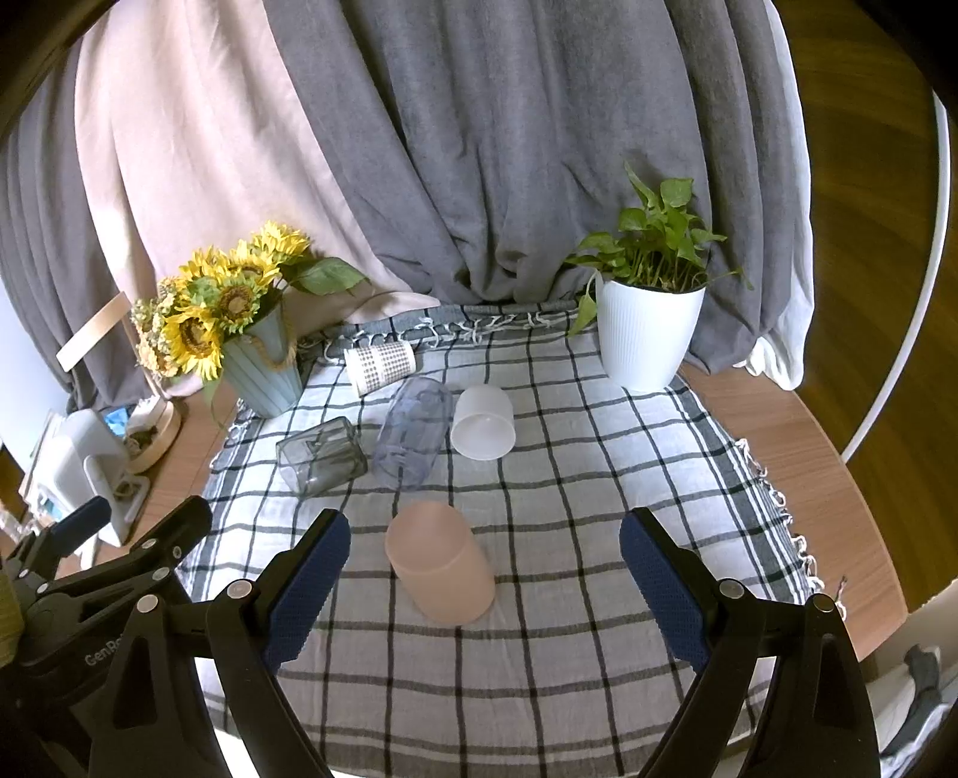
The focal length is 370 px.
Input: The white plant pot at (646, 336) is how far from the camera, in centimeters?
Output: 39.9 centimeters
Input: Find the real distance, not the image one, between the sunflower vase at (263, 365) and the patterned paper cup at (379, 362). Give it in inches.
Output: 6.8 inches
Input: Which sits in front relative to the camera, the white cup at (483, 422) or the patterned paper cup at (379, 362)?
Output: the white cup
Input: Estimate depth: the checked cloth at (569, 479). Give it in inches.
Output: 15.1 inches
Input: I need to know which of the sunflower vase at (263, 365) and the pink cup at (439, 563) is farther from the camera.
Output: the sunflower vase
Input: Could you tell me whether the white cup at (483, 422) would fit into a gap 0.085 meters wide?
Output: yes
